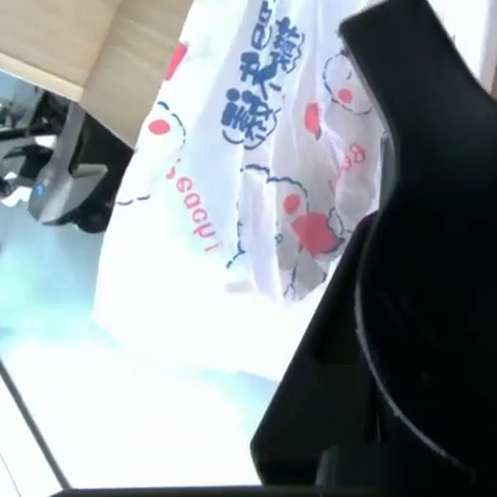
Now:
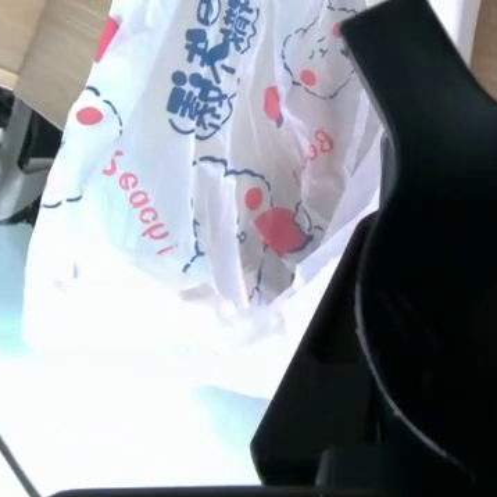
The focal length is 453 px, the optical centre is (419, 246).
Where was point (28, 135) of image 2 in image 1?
[79, 142]
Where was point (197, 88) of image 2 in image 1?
[248, 103]
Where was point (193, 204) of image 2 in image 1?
[238, 207]
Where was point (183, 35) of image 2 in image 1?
[239, 58]
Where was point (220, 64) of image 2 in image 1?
[268, 83]
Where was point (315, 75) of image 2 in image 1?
[352, 94]
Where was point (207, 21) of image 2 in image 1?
[259, 45]
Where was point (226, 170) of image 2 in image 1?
[269, 177]
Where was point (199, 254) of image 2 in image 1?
[241, 252]
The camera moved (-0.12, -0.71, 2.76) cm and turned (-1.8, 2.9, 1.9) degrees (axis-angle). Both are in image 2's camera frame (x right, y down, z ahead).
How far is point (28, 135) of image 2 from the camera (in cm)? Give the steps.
In image 1: (79, 142)
Lens distortion: small
With the camera's turn undone = (79, 142) rotated by (1.8, -2.9, -1.9) degrees = (35, 135)
Parallax in x = 35 - 28 = 7 px, too small to triangulate
Depth by eye ≈ 146.2 cm
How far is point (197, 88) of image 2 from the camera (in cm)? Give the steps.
In image 1: (248, 103)
Lens distortion: small
With the camera's turn undone = (248, 103) rotated by (1.8, -2.9, -1.9) degrees = (214, 90)
Parallax in x = 214 - 197 = 17 px
Pixels from centre = 214 - 419 = -205 px
Depth = (focal length * move right - pixels from centre * move ahead) / parallax = (453 * (-0.12) - (-205) * 2.76) / 17 = (-54.36 - (-565.8)) / 17 = 511.44 / 17 = 30.1 cm
